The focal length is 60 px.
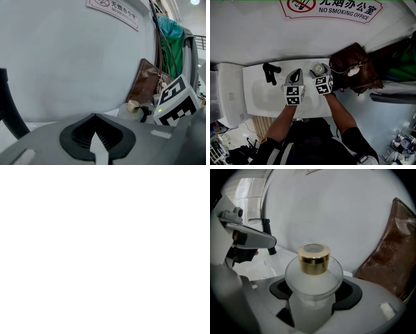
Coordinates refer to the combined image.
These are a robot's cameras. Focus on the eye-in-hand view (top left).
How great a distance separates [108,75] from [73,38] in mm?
150

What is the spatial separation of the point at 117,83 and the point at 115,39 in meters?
0.16

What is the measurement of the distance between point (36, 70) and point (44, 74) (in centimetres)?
2.5

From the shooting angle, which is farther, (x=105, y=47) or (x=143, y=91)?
(x=143, y=91)

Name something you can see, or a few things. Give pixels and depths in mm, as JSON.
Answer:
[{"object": "bottle", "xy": [131, 108], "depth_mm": 137}]

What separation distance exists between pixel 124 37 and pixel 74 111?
1.038 feet

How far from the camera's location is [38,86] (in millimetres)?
109

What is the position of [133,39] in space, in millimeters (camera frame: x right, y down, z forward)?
(133, -178, 230)

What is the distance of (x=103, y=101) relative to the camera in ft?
0.73

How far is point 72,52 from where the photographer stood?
13.7cm

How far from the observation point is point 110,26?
16.8cm

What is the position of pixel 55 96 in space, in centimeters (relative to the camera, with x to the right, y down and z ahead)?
(-12.7, 3.8, 13.8)

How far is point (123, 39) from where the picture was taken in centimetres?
20.6

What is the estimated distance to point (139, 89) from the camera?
0.863 feet

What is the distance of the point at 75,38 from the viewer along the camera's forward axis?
13.1 cm

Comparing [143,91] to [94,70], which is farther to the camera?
[143,91]

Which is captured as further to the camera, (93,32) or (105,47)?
(105,47)

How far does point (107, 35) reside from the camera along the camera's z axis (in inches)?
6.84
